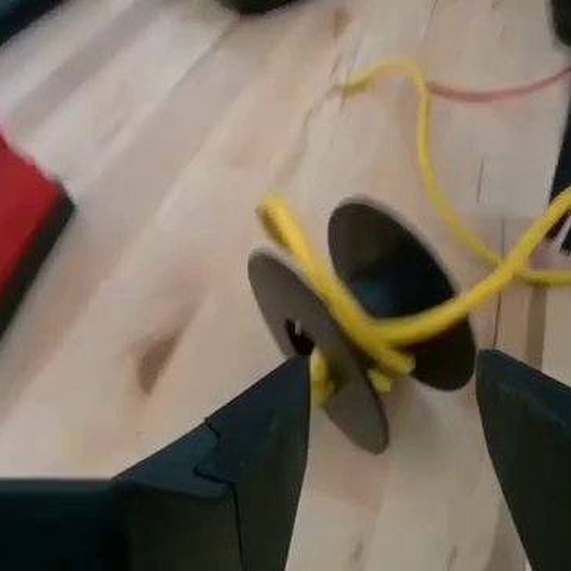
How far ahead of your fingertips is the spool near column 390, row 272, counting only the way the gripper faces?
0.053 meters

